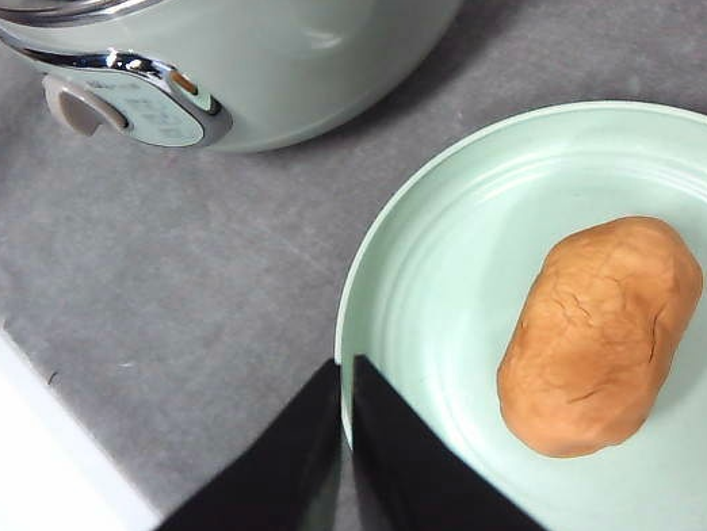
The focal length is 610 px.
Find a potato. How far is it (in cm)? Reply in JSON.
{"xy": [614, 294], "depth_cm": 20.1}
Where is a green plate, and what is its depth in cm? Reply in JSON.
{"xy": [448, 259], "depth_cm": 27.9}
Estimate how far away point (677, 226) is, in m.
0.25
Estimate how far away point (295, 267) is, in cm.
31.4
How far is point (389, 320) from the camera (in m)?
0.28
